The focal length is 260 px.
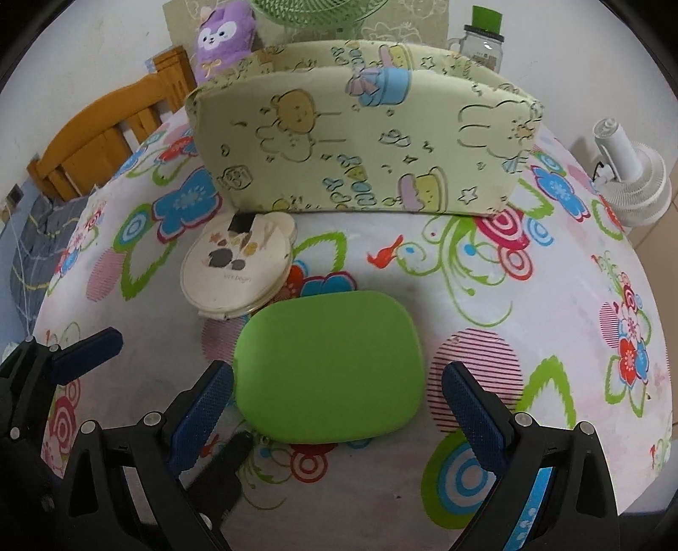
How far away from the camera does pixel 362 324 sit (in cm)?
12.5

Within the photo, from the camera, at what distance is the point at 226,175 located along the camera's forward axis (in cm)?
13.7

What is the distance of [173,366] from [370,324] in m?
0.11

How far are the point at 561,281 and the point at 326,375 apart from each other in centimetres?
17.4

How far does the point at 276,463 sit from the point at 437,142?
0.18 meters

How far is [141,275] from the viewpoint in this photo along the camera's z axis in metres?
0.16

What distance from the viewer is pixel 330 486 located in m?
0.10

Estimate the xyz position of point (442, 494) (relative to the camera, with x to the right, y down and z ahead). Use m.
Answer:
(0.050, 0.096, 0.087)

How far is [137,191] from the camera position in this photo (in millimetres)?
220

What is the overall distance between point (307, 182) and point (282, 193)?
0.02 meters

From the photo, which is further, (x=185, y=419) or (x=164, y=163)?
(x=164, y=163)

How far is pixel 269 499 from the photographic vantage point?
0.09 meters

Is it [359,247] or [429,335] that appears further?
[359,247]

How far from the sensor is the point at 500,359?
0.12 metres

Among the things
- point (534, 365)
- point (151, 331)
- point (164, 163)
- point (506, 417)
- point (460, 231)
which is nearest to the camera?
point (506, 417)

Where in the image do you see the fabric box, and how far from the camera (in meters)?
[360,140], 0.116 meters

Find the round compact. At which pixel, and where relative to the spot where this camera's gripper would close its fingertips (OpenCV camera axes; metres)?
(237, 266), offset (-0.058, -0.050, 0.013)

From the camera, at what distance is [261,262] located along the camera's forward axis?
143 mm

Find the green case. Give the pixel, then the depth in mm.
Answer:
(328, 366), 116 mm

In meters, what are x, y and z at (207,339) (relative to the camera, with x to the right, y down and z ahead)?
(-0.073, 0.028, 0.133)

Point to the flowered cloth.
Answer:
[551,296]
